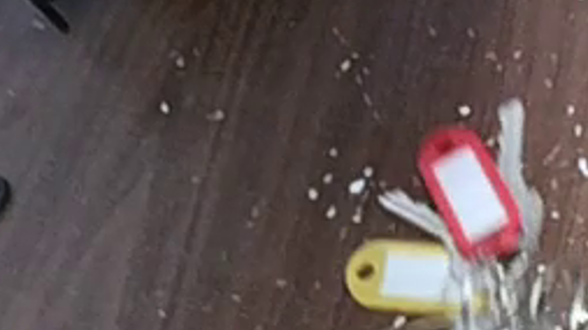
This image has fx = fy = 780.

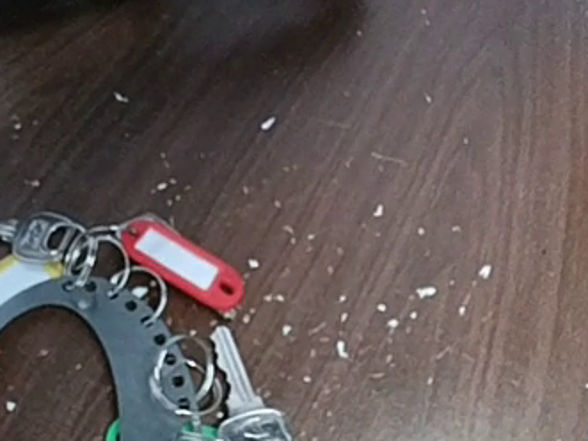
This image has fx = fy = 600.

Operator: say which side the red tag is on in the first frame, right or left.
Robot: Right
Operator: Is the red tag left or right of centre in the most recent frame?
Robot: Left
